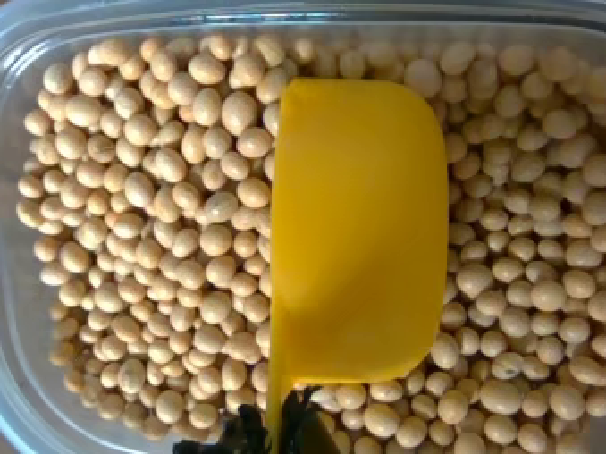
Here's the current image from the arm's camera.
Determine the physical width of the scoop at column 358, row 270. In cm, please. ~3.2 centimetres
What is the true length of the scoop at column 358, row 270, not its size in pixels (cm)? ~5.5 centimetres
Estimate the camera's range to the scoop at column 358, row 270. In cm, please. ~10.0 centimetres
